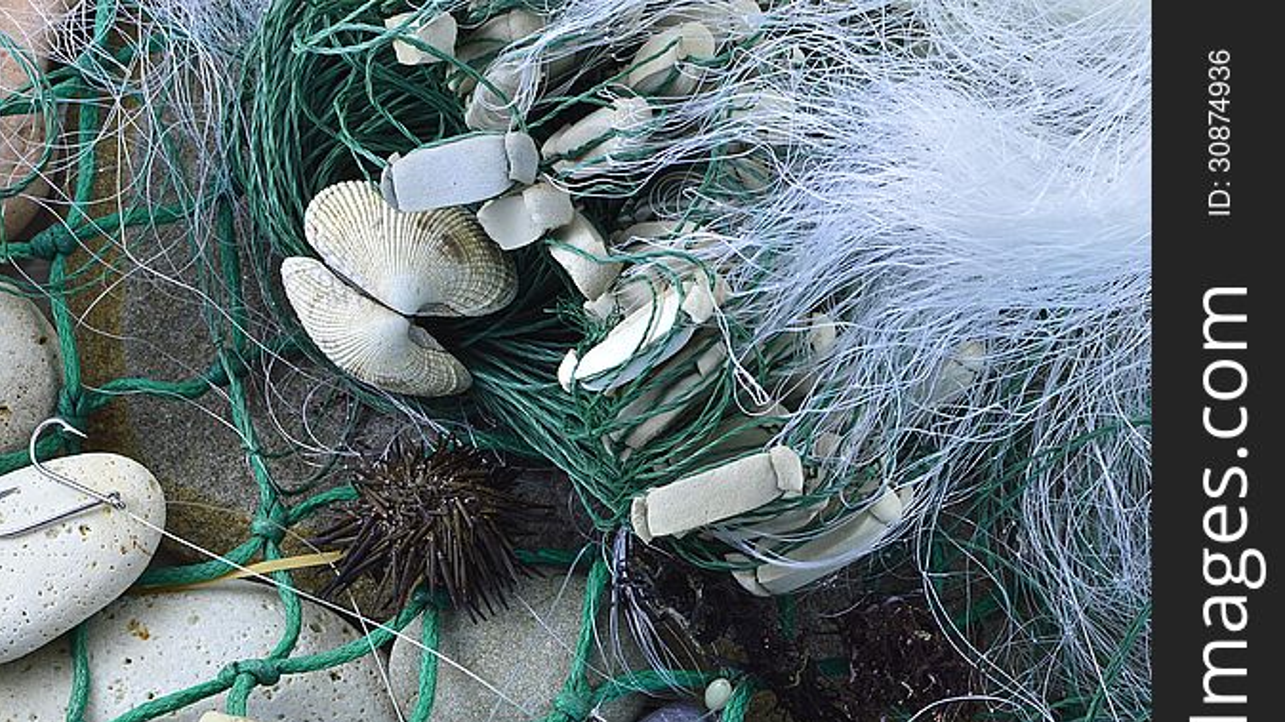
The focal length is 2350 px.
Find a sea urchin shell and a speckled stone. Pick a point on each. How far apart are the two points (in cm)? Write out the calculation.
Sea urchin shell: at (431, 526), depth ~ 58.1 cm
Speckled stone: at (134, 679), depth ~ 61.1 cm
Offset in the image plane ~ 8.7 cm
Depth offset = 61.1 - 58.1 = 3.0 cm
Distance = sqrt(offset in the image plane**2 + depth offset**2) = sqrt(8.7**2 + 3.0**2) = 9.2 cm
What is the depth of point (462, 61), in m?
0.564
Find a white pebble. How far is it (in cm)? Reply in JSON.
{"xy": [31, 562], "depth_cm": 59.5}
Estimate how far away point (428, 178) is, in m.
0.549
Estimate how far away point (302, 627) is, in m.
0.621
